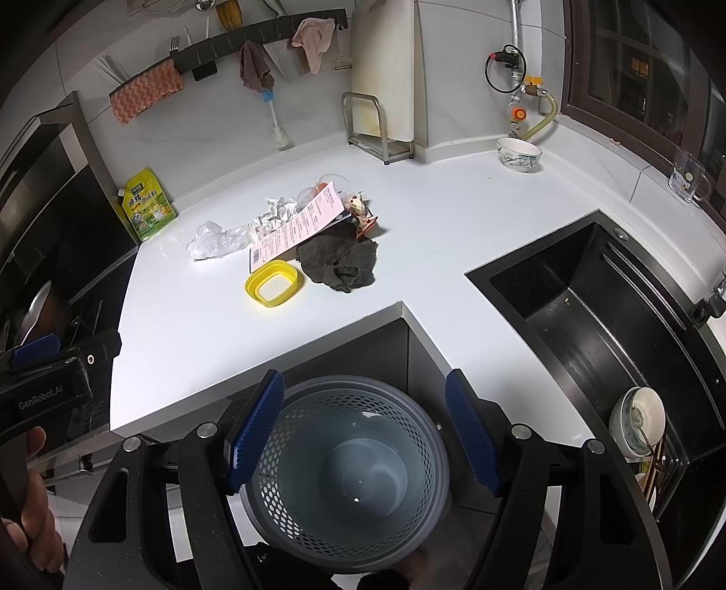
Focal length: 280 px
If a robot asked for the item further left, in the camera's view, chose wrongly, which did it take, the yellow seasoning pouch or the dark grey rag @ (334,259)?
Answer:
the dark grey rag
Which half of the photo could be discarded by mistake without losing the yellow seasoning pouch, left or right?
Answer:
right
